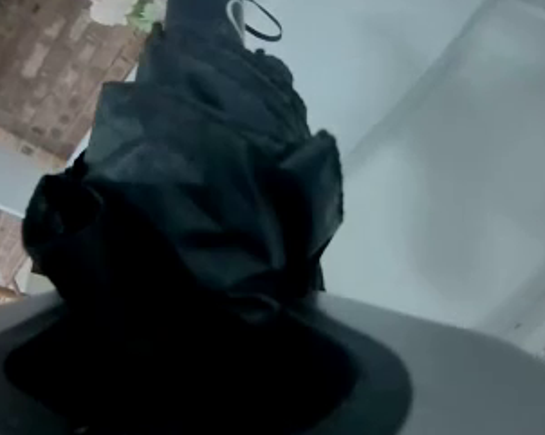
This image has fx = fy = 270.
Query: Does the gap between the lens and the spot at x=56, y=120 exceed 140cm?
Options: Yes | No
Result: No
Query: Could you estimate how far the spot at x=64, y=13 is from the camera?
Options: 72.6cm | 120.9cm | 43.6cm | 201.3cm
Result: 43.6cm
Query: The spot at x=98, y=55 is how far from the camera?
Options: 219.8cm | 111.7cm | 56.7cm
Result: 56.7cm
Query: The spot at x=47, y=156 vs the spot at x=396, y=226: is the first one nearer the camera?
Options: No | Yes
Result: No
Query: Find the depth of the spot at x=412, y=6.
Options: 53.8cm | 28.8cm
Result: 28.8cm
